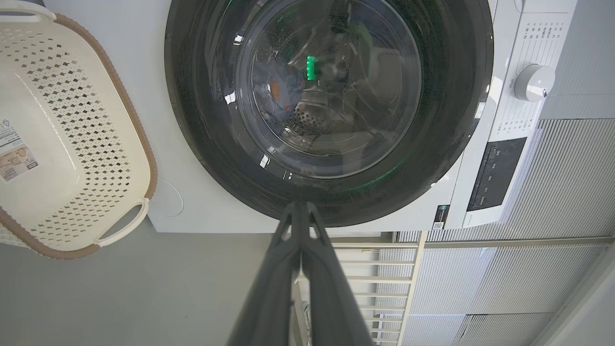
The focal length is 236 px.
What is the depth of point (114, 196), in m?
0.393
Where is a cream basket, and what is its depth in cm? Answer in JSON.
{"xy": [72, 145], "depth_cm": 38.9}
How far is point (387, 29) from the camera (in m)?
0.333
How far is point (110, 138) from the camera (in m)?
0.391
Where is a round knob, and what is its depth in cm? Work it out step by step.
Location: (535, 82)
Endpoints: (530, 101), (537, 64)
Size in pixels = sqrt((537 - 530)**2 + (101 - 64)**2) = 38 px
Real size ~ 4.9 cm
Depth = focal length * real size / size in pixels = 236 * 4.9 / 38 = 30.4 cm
